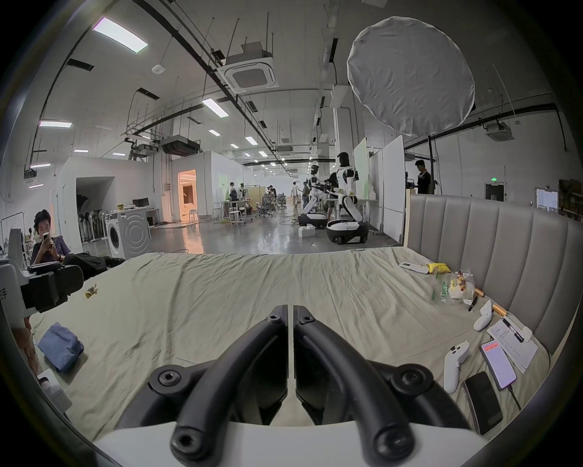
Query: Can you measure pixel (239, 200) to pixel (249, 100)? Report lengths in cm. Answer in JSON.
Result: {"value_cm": 400.5}
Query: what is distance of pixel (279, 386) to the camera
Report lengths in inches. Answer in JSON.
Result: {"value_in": 2.7}
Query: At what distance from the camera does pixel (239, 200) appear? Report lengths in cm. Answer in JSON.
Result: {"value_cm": 591.8}
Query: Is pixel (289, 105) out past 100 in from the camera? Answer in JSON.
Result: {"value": true}
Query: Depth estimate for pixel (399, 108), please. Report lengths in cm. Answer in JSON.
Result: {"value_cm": 78.5}
